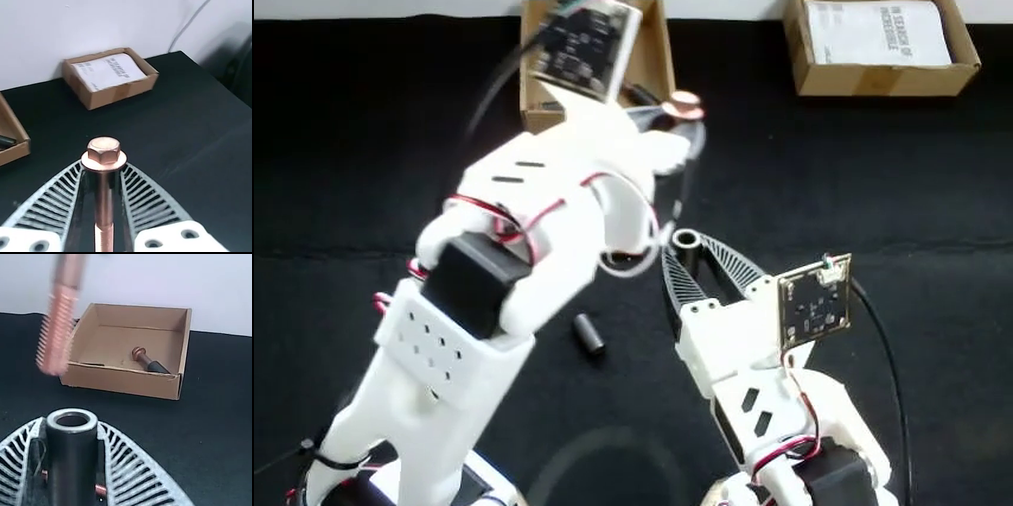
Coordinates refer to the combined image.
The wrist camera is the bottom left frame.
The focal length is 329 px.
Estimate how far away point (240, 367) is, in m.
0.454
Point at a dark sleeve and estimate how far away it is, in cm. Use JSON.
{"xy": [72, 463], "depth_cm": 12.3}
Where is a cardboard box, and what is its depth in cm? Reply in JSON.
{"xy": [129, 343], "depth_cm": 50.4}
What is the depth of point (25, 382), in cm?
49.3
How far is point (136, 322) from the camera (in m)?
0.530
